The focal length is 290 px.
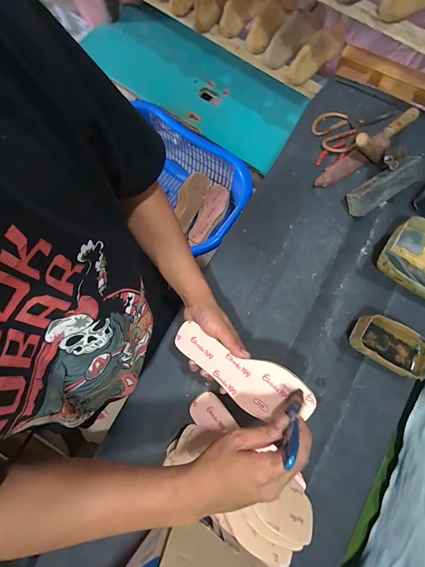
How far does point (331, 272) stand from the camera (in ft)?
1.962

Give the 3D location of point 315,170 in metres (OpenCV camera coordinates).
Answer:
(0.238, -0.261, 0.625)

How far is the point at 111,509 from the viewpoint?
0.328m

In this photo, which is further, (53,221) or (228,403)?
(228,403)

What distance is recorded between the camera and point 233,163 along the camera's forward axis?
0.919 meters

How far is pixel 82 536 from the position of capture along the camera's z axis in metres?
0.332

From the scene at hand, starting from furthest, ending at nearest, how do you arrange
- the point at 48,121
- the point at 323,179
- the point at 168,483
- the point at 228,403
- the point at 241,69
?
the point at 241,69 → the point at 323,179 → the point at 228,403 → the point at 168,483 → the point at 48,121

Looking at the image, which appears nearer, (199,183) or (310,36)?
(310,36)

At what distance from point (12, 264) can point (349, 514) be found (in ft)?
2.154

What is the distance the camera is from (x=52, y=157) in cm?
22.0

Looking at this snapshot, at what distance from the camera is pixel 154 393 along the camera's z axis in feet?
1.888

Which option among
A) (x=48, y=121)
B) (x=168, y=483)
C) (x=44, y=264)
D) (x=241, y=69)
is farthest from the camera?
(x=241, y=69)

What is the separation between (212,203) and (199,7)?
53.8cm

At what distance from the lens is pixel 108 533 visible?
1.096ft

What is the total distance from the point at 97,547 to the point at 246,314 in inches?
18.98

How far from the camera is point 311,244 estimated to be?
60.5cm

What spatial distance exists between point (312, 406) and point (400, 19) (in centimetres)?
69.4

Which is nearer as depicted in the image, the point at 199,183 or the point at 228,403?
the point at 228,403

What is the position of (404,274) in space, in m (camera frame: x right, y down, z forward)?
(0.357, -0.019, 0.505)

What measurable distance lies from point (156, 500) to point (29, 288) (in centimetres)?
25.7

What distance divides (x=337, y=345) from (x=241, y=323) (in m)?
0.210

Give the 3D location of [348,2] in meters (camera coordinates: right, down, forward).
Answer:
(0.256, -0.524, 0.486)

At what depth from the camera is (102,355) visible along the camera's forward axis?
357mm
